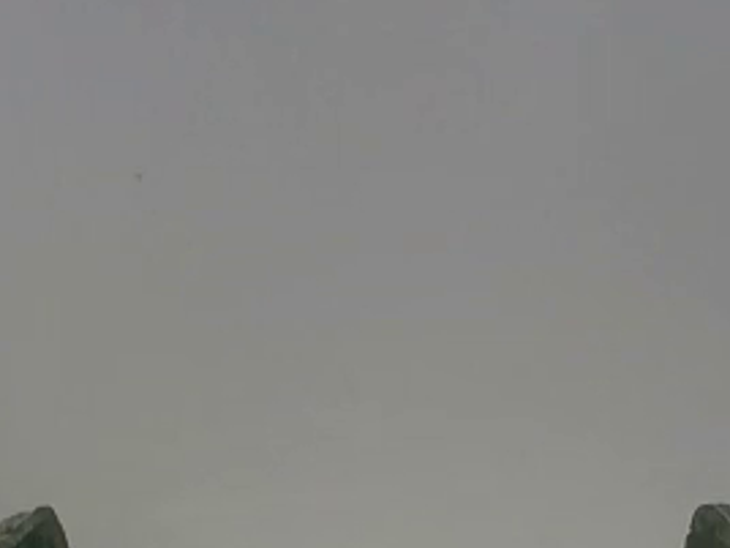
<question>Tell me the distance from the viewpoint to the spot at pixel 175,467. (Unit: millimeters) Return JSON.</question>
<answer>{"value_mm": 791}</answer>
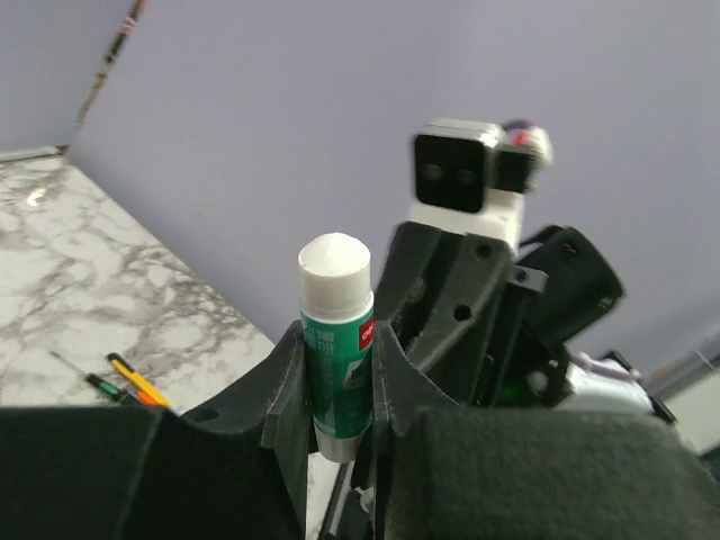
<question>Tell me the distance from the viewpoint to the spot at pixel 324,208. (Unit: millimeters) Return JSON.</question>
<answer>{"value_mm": 759}</answer>
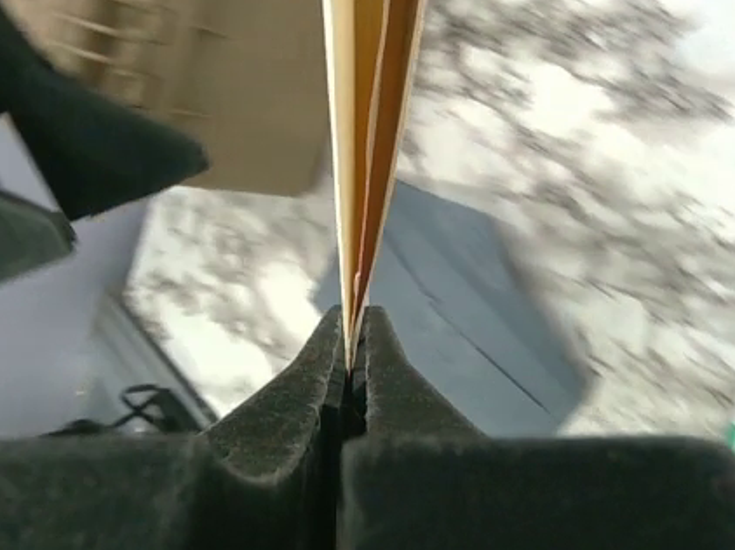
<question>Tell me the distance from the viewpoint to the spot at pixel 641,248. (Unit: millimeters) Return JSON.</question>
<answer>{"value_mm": 356}</answer>
